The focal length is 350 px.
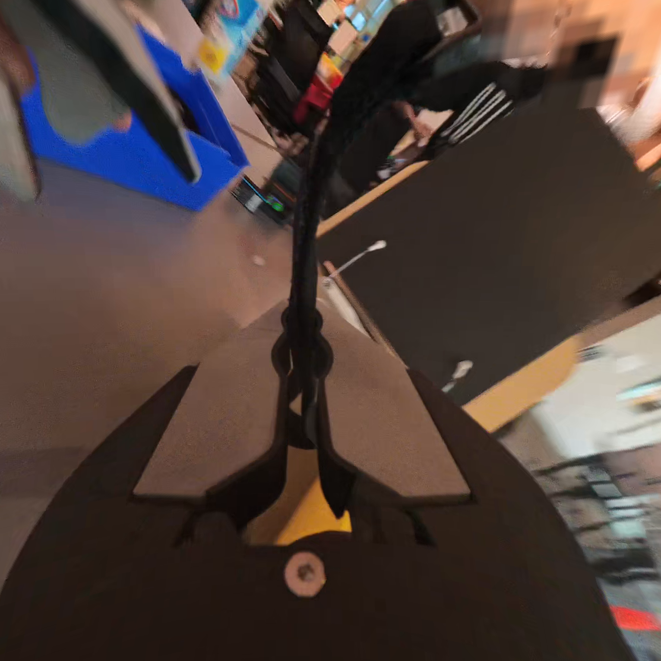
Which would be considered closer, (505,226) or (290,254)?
(505,226)

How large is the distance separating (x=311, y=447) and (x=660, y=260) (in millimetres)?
513

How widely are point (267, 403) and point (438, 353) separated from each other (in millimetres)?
399

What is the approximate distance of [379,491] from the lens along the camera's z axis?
0.216ft

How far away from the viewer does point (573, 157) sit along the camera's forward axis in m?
0.503

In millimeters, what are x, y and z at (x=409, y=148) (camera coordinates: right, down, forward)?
(405, -953, 1874)

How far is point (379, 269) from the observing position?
1.509 ft

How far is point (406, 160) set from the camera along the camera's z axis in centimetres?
185.6

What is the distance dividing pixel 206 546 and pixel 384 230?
1.492 feet

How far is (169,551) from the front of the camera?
0.050m

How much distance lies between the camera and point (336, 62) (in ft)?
14.233

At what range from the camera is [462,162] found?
0.484 metres

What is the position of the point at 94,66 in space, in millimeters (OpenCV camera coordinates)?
(-93, -104, 131)

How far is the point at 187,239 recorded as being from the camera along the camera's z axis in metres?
0.429

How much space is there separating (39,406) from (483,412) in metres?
0.450

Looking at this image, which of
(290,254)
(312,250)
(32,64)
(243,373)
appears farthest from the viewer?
(290,254)

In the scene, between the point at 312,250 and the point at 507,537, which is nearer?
the point at 507,537

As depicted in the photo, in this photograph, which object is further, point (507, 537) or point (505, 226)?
point (505, 226)

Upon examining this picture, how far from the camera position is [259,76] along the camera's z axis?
2.498 m

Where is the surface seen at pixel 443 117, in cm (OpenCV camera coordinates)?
(52.2, -99.9, 169.3)

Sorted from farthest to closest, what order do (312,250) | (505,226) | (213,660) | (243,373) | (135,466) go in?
1. (505,226)
2. (312,250)
3. (243,373)
4. (135,466)
5. (213,660)

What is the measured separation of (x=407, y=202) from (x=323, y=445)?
453mm

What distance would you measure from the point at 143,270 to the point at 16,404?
0.179 meters
